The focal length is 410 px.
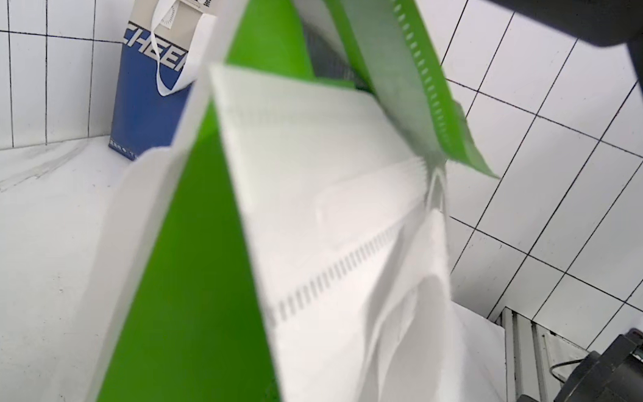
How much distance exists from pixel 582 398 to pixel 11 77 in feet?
2.432

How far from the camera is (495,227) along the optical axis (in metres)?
0.618

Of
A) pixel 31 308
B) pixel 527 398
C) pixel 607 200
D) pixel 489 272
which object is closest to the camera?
pixel 31 308

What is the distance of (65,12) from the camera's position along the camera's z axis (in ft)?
1.987

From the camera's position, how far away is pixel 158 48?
0.586 metres

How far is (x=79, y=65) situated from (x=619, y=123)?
30.07 inches

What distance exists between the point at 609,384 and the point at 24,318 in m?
0.457

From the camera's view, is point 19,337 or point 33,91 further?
point 33,91

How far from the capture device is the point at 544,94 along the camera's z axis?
1.850 ft

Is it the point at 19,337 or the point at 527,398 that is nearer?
the point at 19,337

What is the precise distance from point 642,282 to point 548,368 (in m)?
0.174

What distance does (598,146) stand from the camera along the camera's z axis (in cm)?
55.4

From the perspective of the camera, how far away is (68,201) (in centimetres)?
47.8

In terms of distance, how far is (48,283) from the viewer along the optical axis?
355mm

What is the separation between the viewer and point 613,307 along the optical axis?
58.5cm

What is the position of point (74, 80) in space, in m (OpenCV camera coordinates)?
(-0.392, -0.175, 0.651)

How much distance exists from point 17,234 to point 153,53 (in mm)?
302

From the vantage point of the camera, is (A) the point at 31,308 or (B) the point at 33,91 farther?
(B) the point at 33,91

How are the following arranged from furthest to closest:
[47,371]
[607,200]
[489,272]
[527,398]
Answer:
[489,272], [607,200], [527,398], [47,371]

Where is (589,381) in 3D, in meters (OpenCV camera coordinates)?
(0.205, 0.131, 0.314)

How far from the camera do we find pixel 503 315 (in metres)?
0.630

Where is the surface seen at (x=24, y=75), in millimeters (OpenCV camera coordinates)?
(-420, -163, 579)

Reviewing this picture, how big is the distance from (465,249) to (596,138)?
0.211 m
